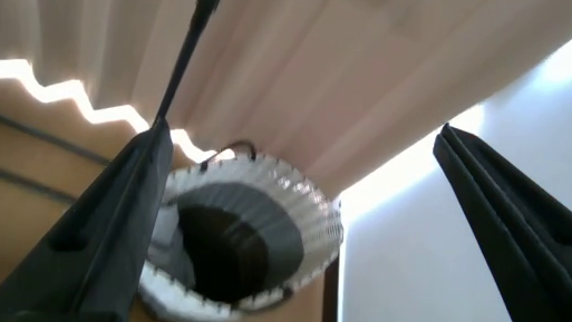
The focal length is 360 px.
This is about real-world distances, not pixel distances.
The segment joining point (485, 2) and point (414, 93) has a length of 27.7 centimetres.
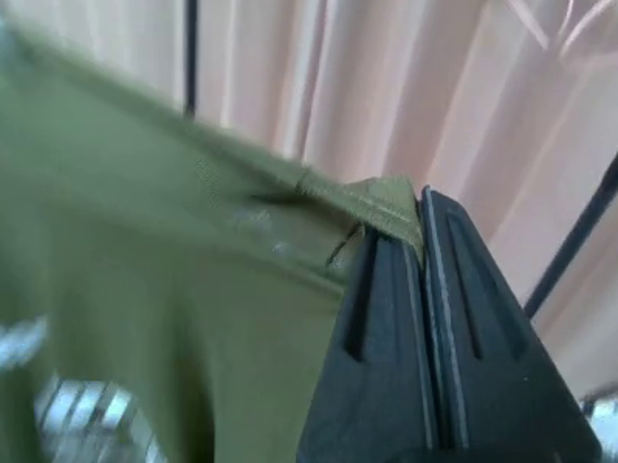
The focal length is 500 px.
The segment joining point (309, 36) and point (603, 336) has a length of 88.8 centimetres.
